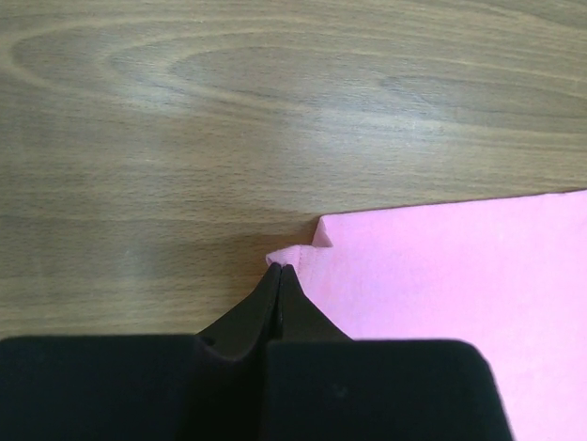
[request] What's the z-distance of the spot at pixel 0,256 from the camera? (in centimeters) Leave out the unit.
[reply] 15.4
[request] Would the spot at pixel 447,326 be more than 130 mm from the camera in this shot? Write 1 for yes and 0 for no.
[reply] 1
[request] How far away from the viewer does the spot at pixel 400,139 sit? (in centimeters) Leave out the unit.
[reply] 18.5
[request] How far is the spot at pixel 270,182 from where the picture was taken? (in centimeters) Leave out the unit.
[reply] 17.5
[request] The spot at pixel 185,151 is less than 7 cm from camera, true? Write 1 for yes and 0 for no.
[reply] 0
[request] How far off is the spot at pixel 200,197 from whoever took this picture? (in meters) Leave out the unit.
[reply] 0.168
